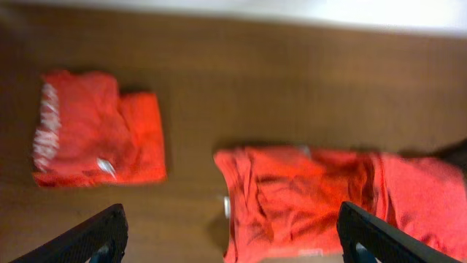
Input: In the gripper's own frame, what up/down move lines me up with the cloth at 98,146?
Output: Down by 0.143 meters
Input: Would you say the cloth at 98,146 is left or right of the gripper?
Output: Left
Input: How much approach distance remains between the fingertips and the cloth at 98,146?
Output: 0.307 meters
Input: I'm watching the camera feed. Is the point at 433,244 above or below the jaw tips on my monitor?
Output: Below
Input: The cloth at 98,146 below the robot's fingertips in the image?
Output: No
